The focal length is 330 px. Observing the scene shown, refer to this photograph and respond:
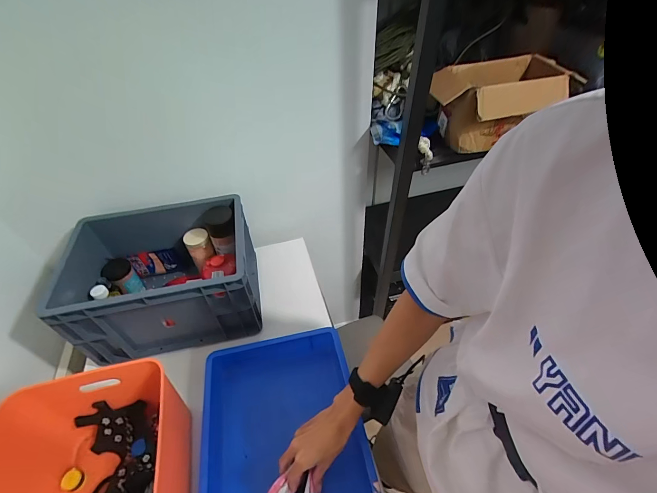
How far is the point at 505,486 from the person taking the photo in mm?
373

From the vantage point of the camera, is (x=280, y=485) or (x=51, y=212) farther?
(x=51, y=212)

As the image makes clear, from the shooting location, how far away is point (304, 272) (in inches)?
38.04

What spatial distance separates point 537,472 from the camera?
0.320 meters

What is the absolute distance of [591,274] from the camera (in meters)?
0.229

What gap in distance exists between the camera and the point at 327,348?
759 mm

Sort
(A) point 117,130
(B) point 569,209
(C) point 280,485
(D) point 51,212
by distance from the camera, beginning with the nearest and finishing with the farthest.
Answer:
1. (B) point 569,209
2. (C) point 280,485
3. (A) point 117,130
4. (D) point 51,212

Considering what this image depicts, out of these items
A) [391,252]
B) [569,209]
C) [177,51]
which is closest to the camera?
[569,209]

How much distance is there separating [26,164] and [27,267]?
338 mm

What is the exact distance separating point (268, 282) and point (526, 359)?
0.769 m

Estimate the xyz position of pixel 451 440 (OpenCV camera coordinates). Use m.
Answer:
(0.160, 0.253, 0.429)

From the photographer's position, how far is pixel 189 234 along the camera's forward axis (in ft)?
2.854

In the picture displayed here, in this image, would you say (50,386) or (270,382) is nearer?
(50,386)

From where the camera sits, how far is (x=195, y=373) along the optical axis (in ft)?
2.431

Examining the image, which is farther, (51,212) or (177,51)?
(51,212)

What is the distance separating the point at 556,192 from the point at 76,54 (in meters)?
0.617

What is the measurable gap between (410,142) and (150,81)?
1.846 ft

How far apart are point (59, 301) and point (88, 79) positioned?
491 mm

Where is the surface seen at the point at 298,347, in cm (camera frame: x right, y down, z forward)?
(-6.8, 22.6, 74.2)

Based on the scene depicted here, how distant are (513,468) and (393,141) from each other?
73.4 cm

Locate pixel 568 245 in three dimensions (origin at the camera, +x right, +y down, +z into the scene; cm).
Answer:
(17.4, -0.1, 23.9)

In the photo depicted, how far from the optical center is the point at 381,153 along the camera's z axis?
1238mm

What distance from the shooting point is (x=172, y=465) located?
55.0cm
